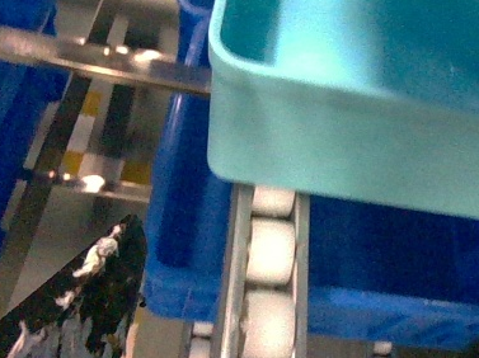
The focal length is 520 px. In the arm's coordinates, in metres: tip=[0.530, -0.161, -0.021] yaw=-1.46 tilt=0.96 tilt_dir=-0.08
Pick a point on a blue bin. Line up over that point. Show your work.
Blue bin: pixel (447, 53)
Going straight down, the gripper lands at: (250, 290)
Gap right in the picture ≈ 0.139 m
Gap up in the picture ≈ 0.161 m
Picture right, in the arm's axes = (cos(yaw), sin(yaw)) = (cos(-1.46), sin(-1.46)) = (0.111, -0.994)
Picture up, in the arm's axes = (-sin(yaw), cos(yaw)) = (0.994, 0.111)
Move = gap right * picture right + gap up * picture up = 0.139 * (0.111, -0.994) + 0.161 * (0.994, 0.111) = (0.175, -0.120) m
Target = tip + move = (0.530, -0.161) + (0.175, -0.120) = (0.705, -0.281) m
Length of the move = sqrt(0.175^2 + (-0.120)^2) = 0.212 m
Lined up already (within 0.02 m)? 0.212 >= 0.02, so no
